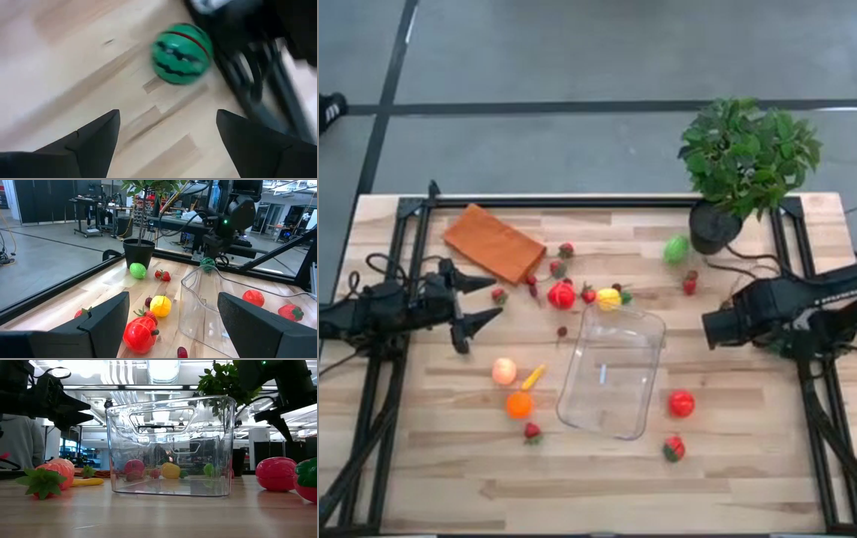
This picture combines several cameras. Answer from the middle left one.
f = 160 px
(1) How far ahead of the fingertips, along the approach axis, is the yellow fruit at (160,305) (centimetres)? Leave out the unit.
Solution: 21.6
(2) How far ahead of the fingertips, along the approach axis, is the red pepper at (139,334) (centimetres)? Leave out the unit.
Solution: 11.1
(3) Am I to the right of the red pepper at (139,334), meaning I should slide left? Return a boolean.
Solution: True
